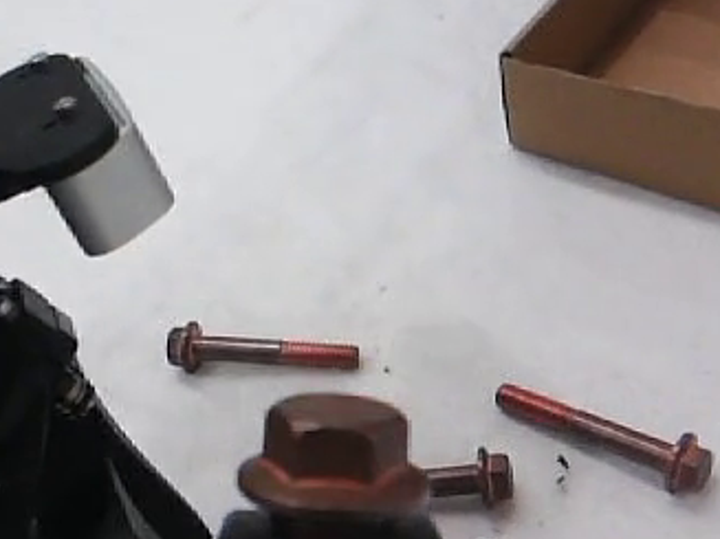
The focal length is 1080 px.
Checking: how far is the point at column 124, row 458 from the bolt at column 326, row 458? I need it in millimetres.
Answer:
191
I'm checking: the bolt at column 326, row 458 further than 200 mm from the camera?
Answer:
Nope
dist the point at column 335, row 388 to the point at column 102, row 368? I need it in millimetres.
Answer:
97
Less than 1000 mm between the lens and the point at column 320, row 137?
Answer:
Yep
